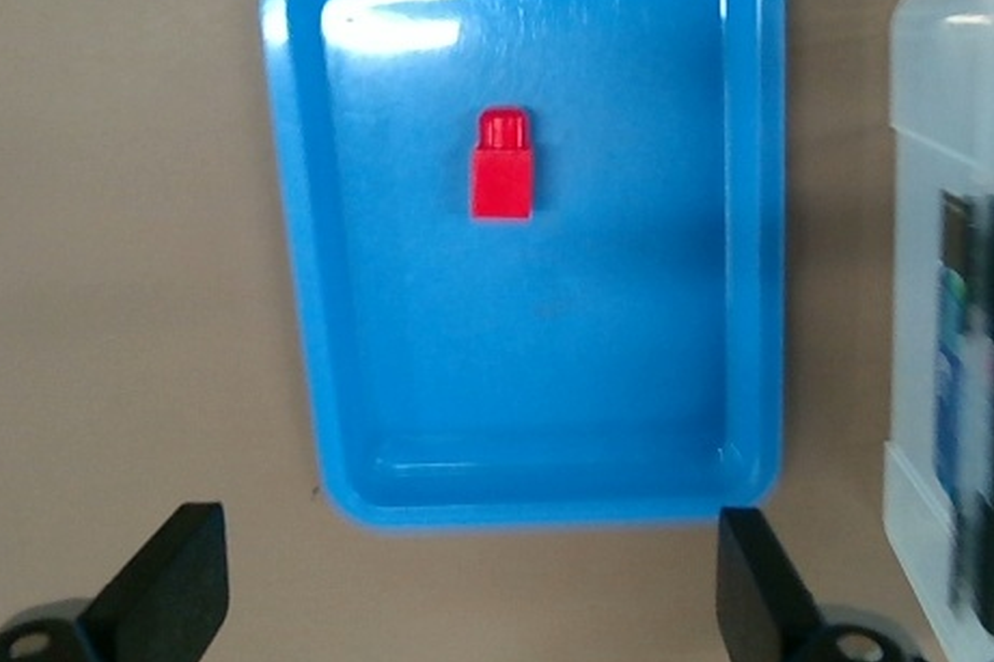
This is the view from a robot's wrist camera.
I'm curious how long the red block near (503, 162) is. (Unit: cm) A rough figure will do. I make the red block near (503, 162) about 6 centimetres.
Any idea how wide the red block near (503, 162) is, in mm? I'd say 33 millimetres.
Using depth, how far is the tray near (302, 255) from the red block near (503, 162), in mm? approx 124 millimetres
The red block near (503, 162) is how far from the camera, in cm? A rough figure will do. Maybe 44 centimetres.
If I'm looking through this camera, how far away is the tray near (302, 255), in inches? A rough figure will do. 18 inches, roughly.
